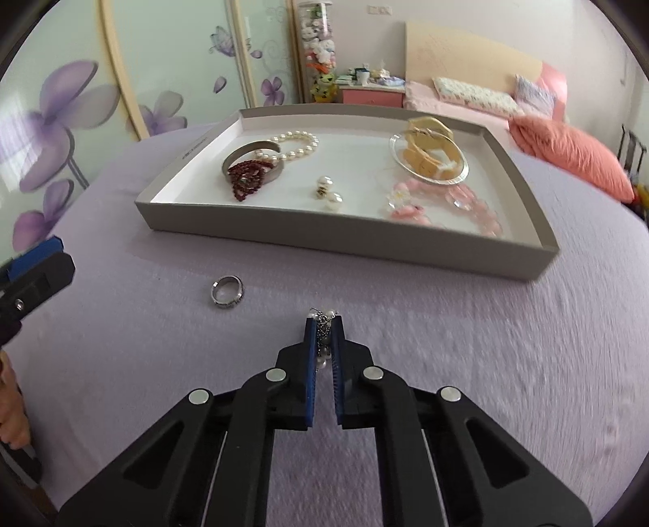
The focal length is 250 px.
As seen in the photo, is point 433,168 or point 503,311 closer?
point 503,311

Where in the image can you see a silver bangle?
(243, 152)

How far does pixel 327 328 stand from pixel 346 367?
0.038 meters

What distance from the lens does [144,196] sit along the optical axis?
0.177m

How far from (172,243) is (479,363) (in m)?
0.233

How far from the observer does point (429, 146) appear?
220 millimetres

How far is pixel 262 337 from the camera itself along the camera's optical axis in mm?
130

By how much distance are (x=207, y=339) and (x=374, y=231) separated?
0.113 metres

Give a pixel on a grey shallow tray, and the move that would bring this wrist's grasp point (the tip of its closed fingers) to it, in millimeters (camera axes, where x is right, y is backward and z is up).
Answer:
(325, 239), offset (0, -21, 51)

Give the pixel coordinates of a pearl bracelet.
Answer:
(298, 146)

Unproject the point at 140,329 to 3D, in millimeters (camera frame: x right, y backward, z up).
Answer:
(-125, -133, -46)

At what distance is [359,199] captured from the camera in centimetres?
19.1

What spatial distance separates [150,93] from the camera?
1.949 feet

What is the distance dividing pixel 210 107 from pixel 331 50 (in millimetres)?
1145

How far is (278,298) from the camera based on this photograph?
0.472 ft

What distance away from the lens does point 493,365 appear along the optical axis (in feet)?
0.348

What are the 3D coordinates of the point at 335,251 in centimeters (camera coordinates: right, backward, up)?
(0.7, -15.8, 0.7)

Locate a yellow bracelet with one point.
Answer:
(430, 156)

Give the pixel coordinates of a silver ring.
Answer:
[227,292]

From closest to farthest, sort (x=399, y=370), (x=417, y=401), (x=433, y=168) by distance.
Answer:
1. (x=417, y=401)
2. (x=399, y=370)
3. (x=433, y=168)

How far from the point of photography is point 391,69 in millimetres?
1500

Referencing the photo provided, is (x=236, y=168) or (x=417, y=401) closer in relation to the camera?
(x=417, y=401)
